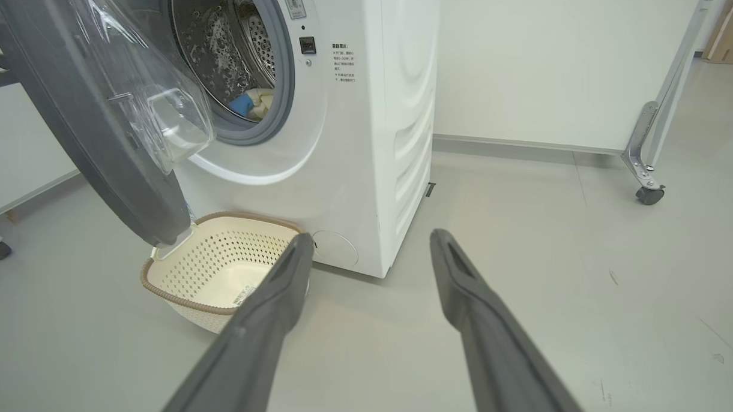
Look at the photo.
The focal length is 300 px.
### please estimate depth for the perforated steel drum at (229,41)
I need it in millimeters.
679 mm

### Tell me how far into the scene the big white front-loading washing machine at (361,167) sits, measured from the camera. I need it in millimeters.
471 mm

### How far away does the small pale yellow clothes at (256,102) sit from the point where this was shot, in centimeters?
63.6 cm

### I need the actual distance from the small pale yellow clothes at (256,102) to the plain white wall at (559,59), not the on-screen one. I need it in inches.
33.3 in

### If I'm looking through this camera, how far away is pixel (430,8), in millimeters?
556 mm

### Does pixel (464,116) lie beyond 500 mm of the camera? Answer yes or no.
yes

